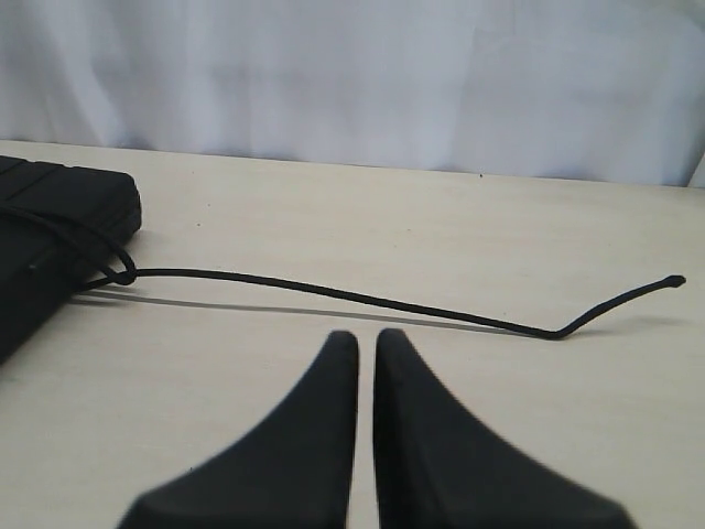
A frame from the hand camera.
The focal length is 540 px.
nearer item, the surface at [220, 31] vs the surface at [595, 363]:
the surface at [595, 363]
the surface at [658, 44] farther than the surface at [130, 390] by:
23.4 centimeters
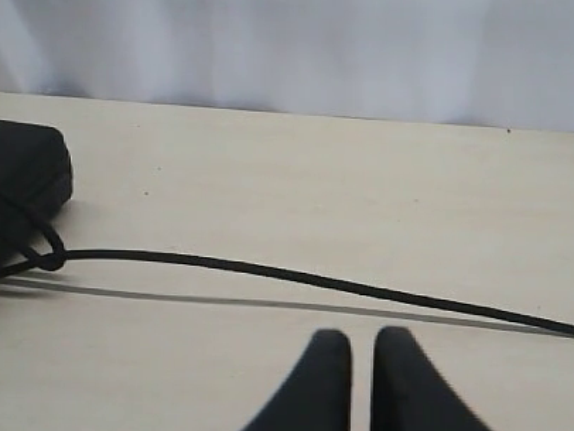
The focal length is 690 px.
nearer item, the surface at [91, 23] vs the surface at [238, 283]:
the surface at [238, 283]
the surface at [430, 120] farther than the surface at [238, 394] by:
32.2 centimeters
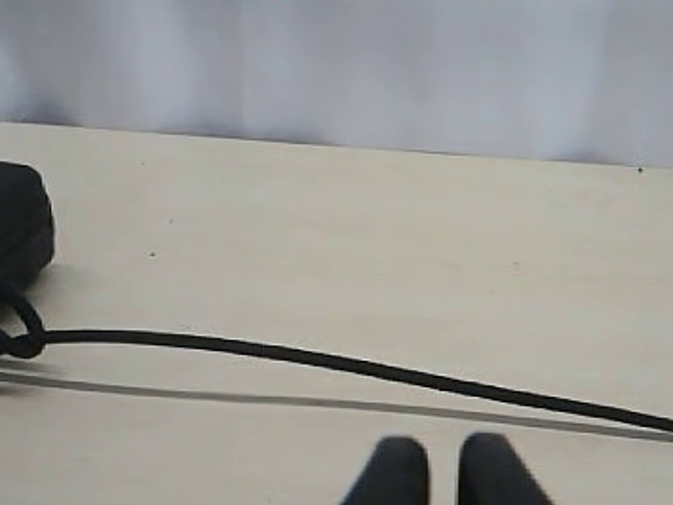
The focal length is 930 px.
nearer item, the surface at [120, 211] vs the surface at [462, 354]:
the surface at [462, 354]
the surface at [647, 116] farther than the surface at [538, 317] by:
15.8 centimeters
